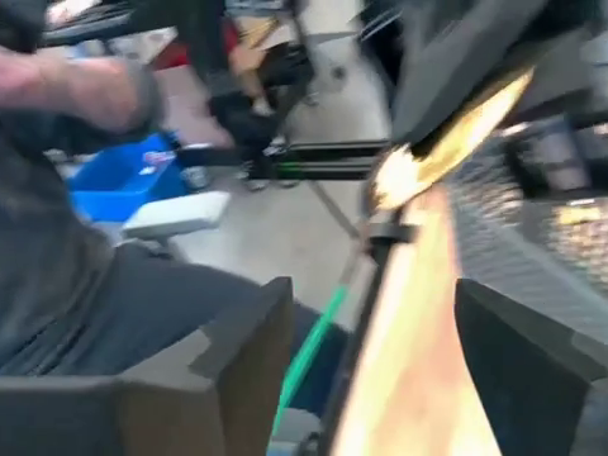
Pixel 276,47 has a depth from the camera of 2098 millimetres.
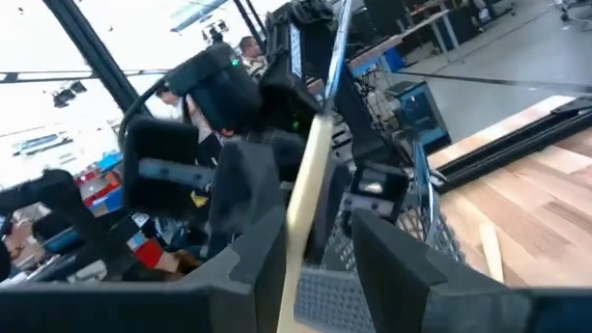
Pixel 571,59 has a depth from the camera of 2523 millimetres.
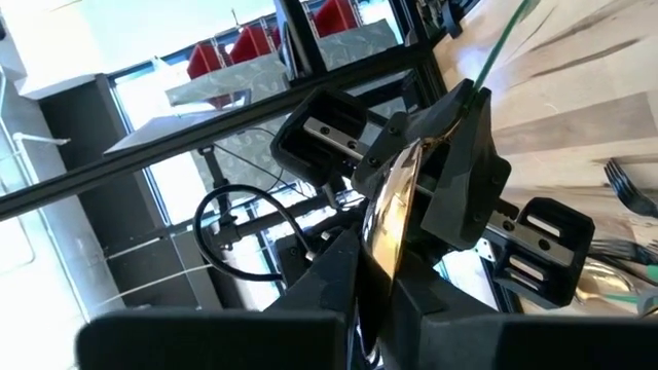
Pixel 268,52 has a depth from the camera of 2577 millimetres.
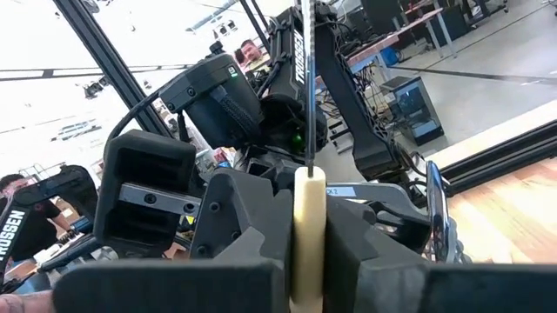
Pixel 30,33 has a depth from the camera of 3492 millimetres.
